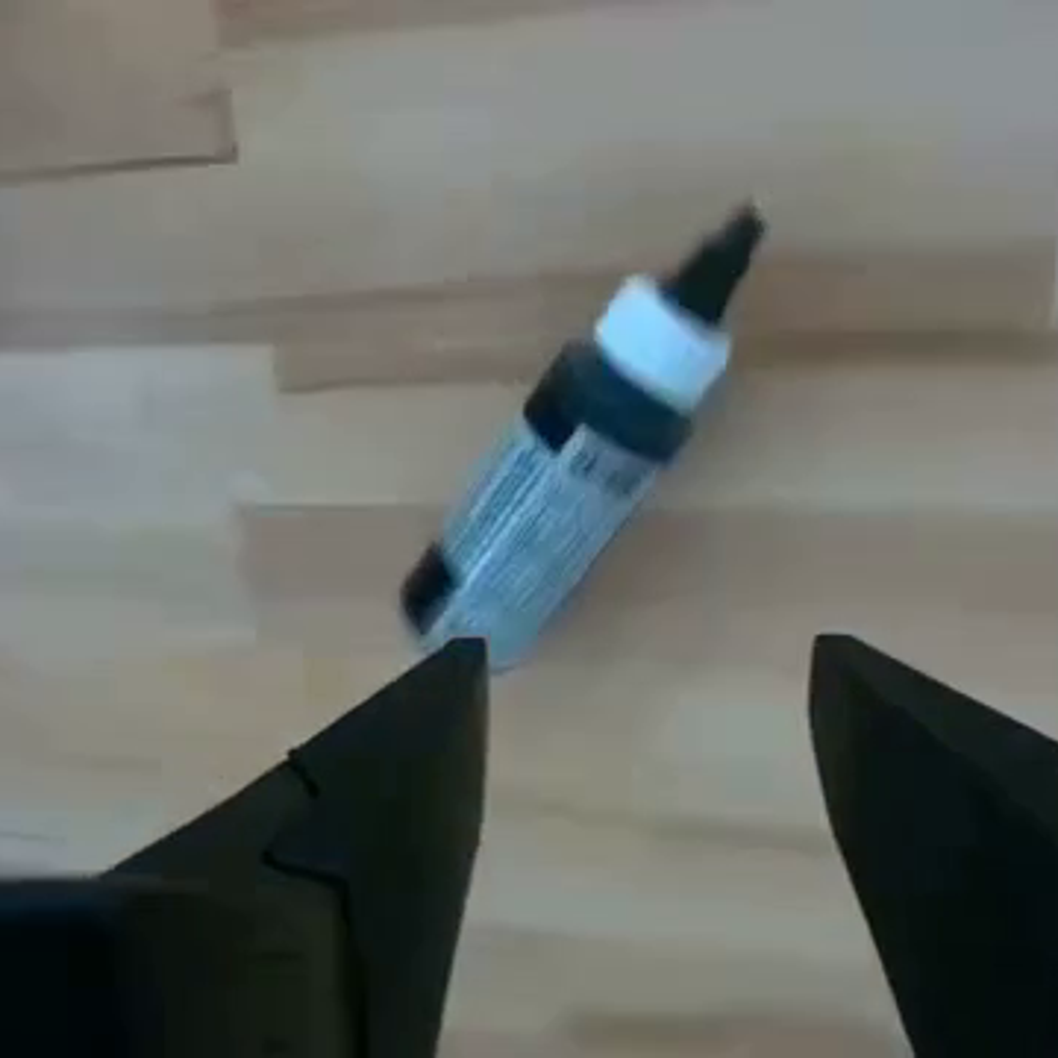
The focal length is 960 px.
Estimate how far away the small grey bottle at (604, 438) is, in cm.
20.7
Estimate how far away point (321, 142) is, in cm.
22.3
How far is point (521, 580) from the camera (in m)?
0.214
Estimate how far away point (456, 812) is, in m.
0.087
